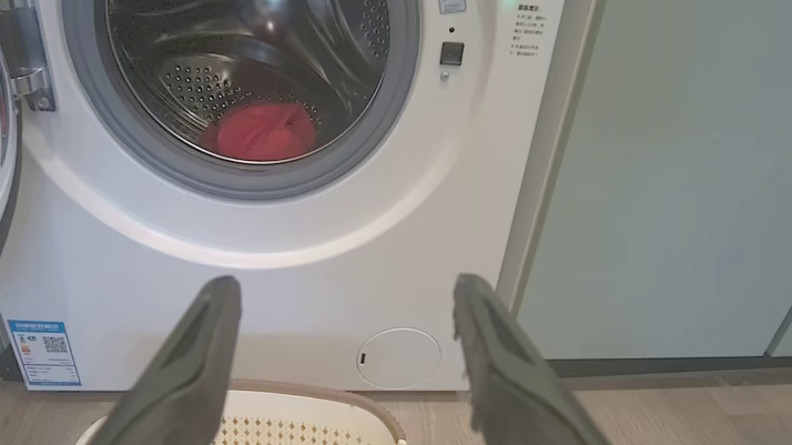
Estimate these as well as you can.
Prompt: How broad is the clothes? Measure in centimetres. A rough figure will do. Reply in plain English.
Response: For the clothes, the width is 7cm.

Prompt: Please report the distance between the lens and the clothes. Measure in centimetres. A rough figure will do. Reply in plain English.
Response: The clothes appears at a camera distance of 58cm.

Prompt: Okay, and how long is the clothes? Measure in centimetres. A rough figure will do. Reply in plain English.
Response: The longest visible dimension of the clothes is 11cm.

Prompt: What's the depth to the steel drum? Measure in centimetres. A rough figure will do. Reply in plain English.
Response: In this image, the depth of the steel drum is roughly 52cm.

